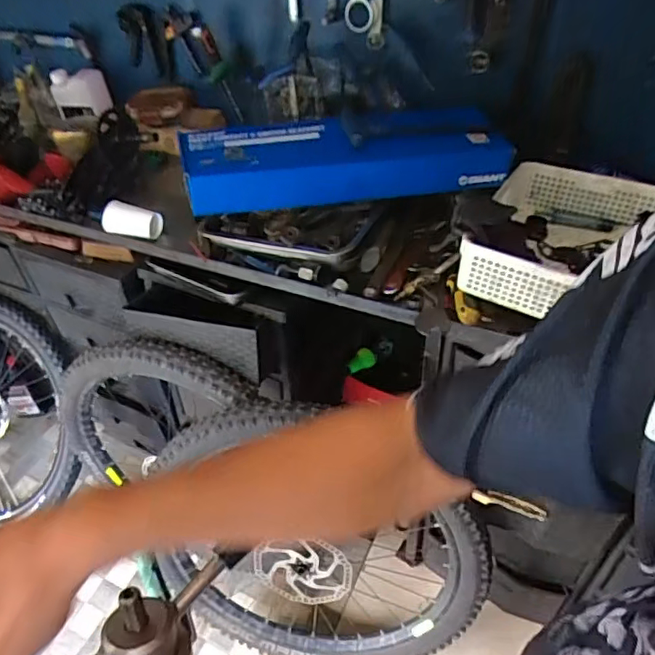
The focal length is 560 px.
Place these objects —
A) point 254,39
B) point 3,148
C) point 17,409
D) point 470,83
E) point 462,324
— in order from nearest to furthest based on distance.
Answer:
point 462,324 < point 470,83 < point 254,39 < point 3,148 < point 17,409

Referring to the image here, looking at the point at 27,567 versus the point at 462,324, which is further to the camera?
the point at 462,324

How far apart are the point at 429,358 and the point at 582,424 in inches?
25.30

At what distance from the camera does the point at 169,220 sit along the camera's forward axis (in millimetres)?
1091

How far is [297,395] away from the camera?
1534mm

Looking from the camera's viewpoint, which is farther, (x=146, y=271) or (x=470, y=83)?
(x=146, y=271)

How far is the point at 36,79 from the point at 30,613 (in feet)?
4.762

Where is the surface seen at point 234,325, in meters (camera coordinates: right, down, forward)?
(-0.173, -0.003, 1.020)

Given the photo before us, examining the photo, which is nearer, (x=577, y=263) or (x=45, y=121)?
(x=577, y=263)

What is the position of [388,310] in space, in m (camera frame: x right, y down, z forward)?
(0.090, -0.026, 0.856)

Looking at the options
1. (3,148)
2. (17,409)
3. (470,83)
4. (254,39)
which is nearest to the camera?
(470,83)

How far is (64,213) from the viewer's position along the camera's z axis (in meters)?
1.094

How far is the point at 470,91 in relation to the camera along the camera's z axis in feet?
3.226

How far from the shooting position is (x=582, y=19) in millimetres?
937

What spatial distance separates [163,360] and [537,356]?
86.2 centimetres

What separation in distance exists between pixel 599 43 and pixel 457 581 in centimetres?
97.0

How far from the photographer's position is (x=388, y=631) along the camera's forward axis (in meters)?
1.195

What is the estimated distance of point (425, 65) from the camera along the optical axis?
1056mm

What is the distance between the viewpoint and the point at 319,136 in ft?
2.996

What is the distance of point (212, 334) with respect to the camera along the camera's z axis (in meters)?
1.051

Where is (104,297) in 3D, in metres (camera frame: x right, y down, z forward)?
(-0.500, -0.068, 1.209)

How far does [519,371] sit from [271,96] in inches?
34.92

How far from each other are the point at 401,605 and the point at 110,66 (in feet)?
4.459
